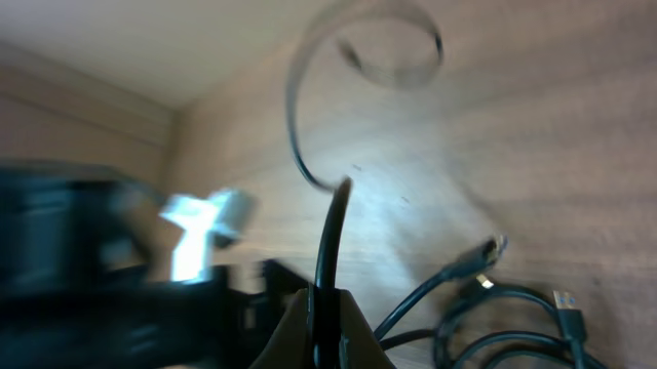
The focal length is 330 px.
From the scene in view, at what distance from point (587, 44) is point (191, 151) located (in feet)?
2.48

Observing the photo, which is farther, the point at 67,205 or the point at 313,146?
the point at 313,146

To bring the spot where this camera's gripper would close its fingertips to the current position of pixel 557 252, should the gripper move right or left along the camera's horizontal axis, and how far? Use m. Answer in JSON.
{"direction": "right", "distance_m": 0.182}

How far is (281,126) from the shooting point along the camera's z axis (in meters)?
0.56

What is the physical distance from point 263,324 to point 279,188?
1.106 feet

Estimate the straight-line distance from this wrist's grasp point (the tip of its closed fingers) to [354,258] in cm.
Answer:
30.4

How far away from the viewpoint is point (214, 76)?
29.58 inches

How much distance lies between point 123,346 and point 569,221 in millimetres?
317

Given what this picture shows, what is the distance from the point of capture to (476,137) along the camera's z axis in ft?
1.07

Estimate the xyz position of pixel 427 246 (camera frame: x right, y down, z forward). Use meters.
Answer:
(0.103, 0.063, 0.333)

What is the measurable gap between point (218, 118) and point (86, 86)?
337 mm

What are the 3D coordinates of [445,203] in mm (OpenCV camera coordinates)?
(120, 20, 332)

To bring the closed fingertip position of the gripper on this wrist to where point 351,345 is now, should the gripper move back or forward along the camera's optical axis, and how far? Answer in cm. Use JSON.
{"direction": "back", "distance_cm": 3.3}

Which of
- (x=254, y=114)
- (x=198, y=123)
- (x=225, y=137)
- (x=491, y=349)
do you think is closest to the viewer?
(x=491, y=349)

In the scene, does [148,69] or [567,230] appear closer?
[567,230]

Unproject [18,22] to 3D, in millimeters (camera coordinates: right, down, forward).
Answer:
(-557, -295, 603)

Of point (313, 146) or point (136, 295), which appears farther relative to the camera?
point (313, 146)

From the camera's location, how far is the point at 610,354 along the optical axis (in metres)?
0.23

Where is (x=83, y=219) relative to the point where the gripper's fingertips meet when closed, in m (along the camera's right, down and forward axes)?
(-0.124, -0.016, 0.075)

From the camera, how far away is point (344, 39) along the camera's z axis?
1.640ft

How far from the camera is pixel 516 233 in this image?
0.28m

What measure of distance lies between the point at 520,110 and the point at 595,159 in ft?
0.24

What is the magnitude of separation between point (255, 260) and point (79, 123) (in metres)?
0.59

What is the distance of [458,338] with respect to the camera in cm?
29.3

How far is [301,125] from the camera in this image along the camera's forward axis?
0.52 metres

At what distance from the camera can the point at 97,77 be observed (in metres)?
0.77

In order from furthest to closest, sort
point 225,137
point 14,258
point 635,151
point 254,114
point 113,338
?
point 225,137 → point 254,114 → point 635,151 → point 113,338 → point 14,258
